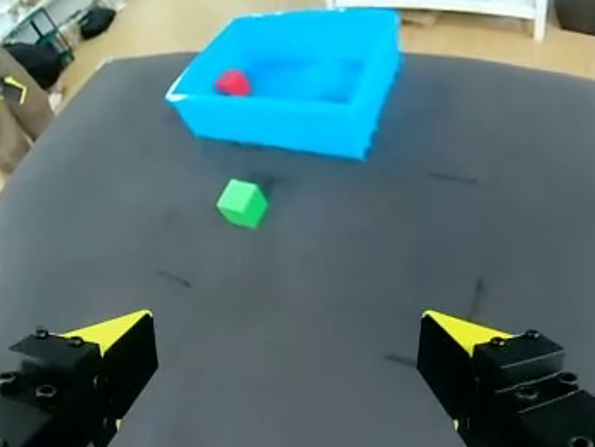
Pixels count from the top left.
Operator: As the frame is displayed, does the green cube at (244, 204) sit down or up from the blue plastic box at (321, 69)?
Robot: Down
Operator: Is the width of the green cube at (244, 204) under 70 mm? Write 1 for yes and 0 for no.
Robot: 1
